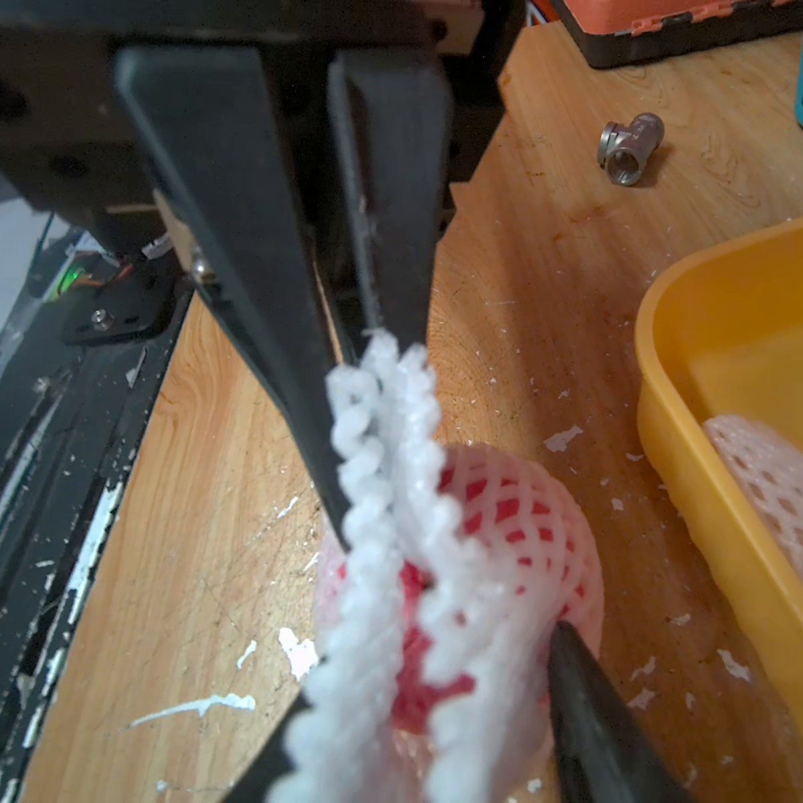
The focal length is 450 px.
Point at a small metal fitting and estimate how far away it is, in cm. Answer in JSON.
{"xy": [628, 143], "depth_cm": 30.7}
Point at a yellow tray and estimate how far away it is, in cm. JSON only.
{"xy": [762, 319], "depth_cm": 21.4}
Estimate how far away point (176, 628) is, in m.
0.196
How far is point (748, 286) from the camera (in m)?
0.199
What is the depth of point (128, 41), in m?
0.064
